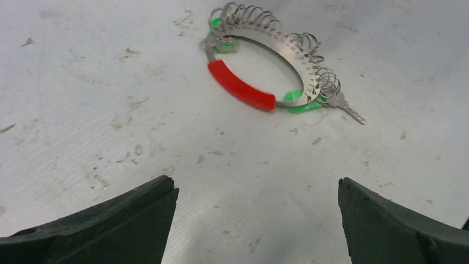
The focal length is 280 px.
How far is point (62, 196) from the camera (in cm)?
22.4
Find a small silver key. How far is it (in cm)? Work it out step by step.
Location: (338, 102)
Edges: (334, 97), (360, 123)
Span in pixels = √((360 − 334)² + (123 − 97)²) = 37 px
Actual span ≈ 3.8 cm
Distance = focal length × actual span ÷ span in pixels = 280 × 3.8 ÷ 37 = 28.8 cm
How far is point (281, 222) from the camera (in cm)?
24.2
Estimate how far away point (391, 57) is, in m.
0.325
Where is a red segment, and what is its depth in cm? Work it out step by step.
Location: (261, 99)
Edges: (208, 65), (273, 108)
Span in pixels = √((273 − 208)² + (108 − 65)²) = 78 px
Actual span ≈ 8.1 cm
Distance = focal length × actual span ÷ span in pixels = 280 × 8.1 ÷ 78 = 29.1 cm
